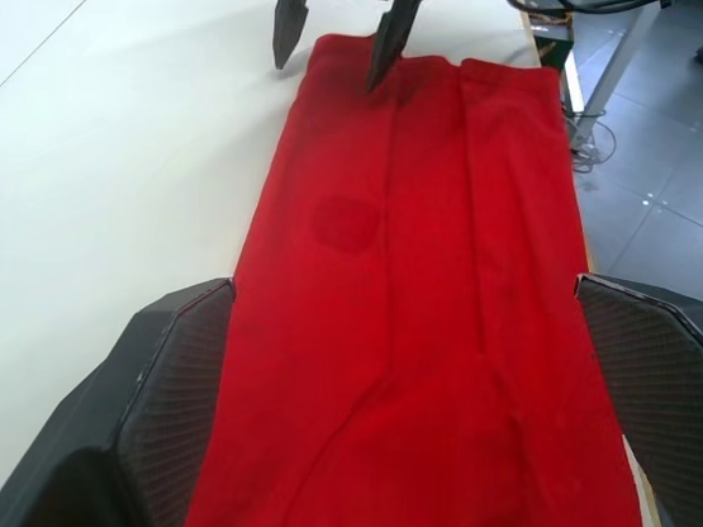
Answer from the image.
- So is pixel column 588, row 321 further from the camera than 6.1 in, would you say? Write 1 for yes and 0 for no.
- 0
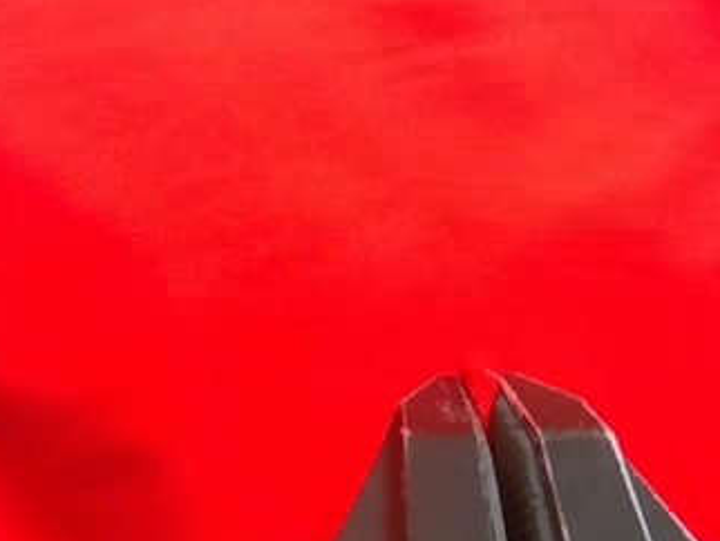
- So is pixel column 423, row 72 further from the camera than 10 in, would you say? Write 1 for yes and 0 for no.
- 0
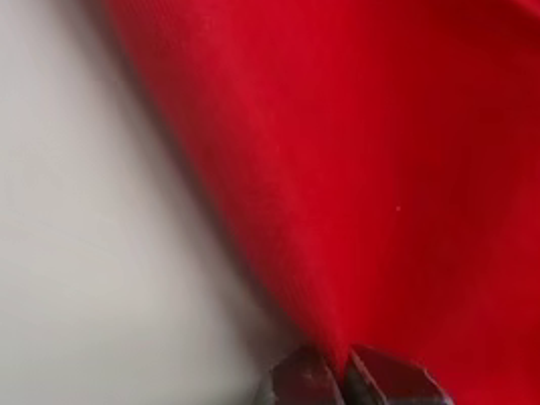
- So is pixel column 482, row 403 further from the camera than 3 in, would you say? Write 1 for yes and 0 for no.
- 1
